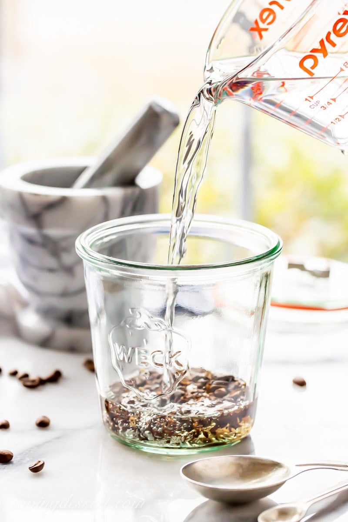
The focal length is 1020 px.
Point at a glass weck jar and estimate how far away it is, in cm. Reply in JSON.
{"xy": [178, 329], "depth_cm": 52.4}
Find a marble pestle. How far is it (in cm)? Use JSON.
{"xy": [132, 148], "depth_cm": 64.5}
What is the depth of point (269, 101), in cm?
51.8
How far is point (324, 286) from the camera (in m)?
0.734
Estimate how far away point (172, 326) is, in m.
0.524
